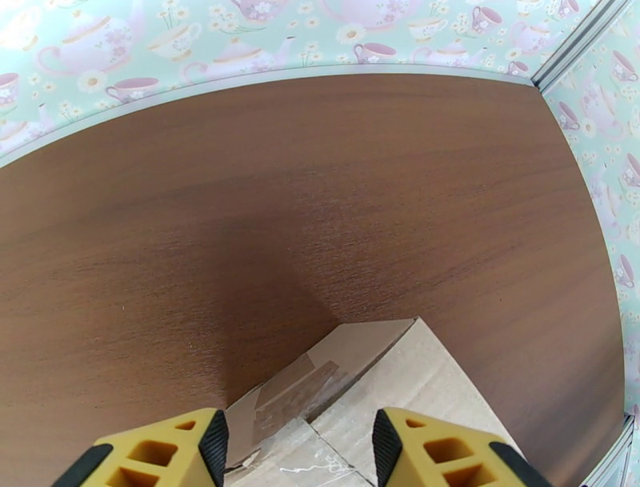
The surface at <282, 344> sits 29.1 centimetres from the camera.
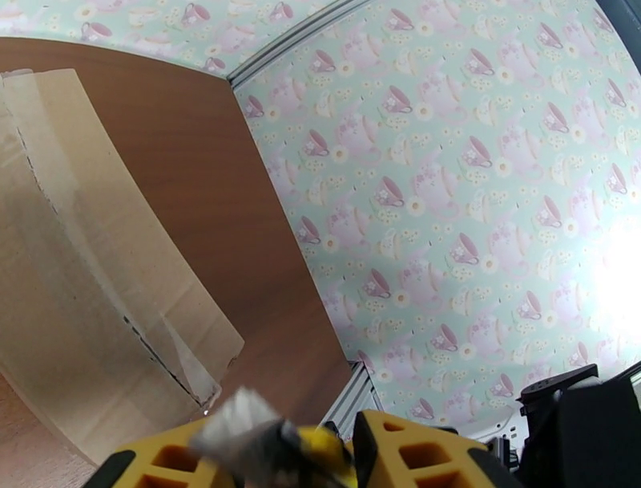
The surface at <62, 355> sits 12.2 centimetres from the camera.
